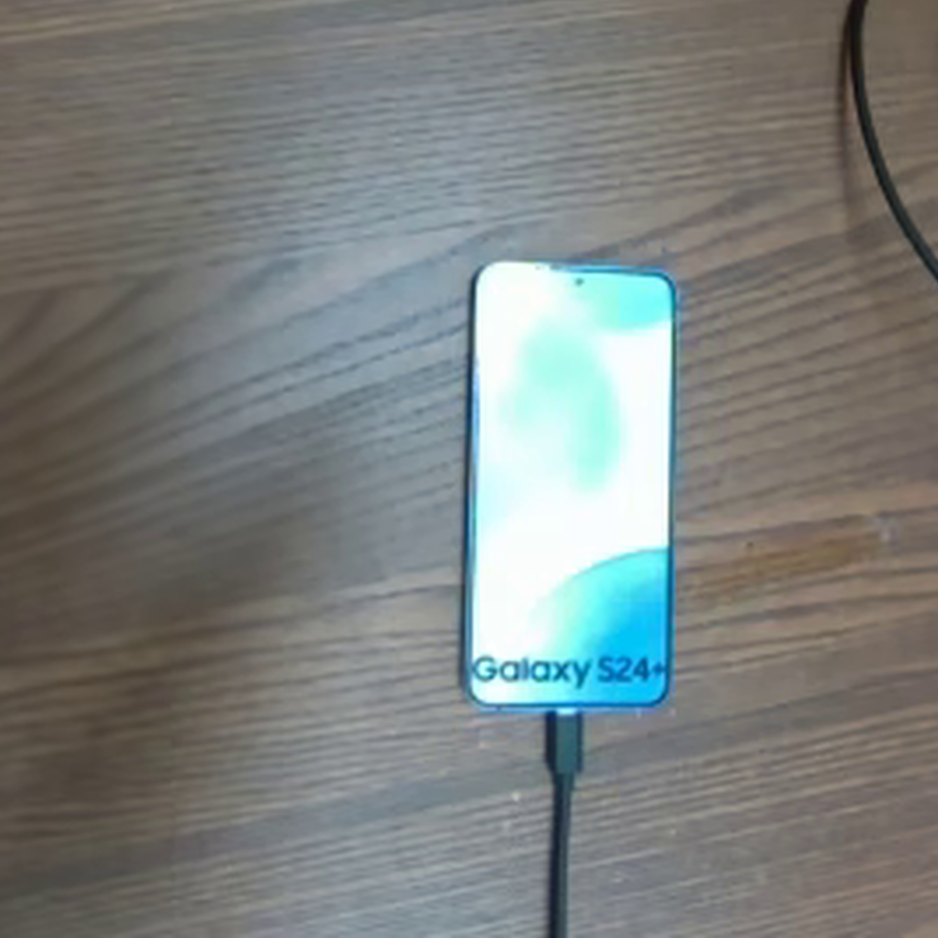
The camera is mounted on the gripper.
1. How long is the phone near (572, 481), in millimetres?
157 mm
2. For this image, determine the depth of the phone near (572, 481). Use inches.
16.2 in
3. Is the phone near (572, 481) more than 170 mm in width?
No
